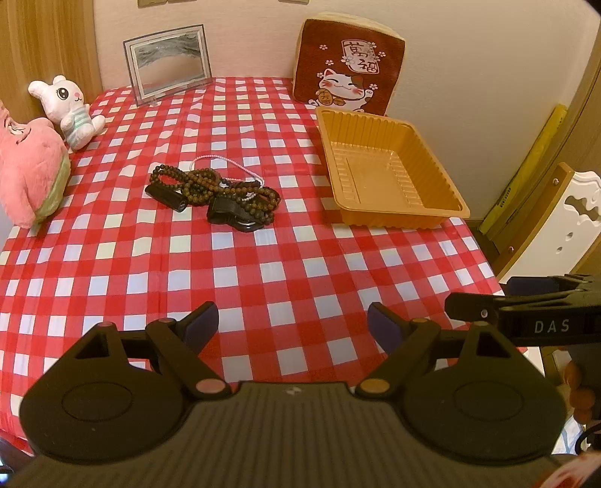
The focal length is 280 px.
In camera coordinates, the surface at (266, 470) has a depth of 35mm.
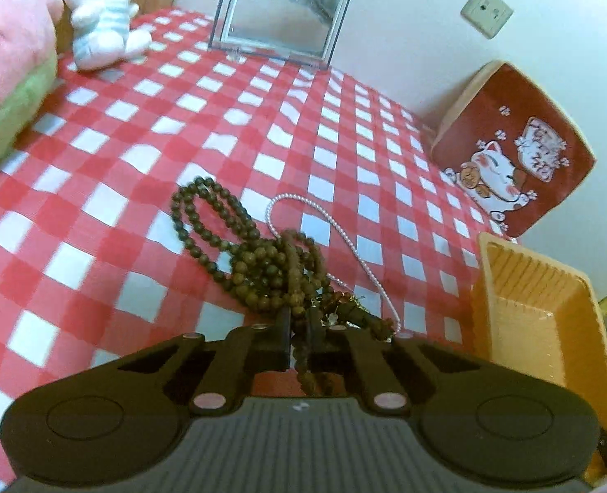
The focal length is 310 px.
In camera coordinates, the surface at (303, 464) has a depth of 43mm.
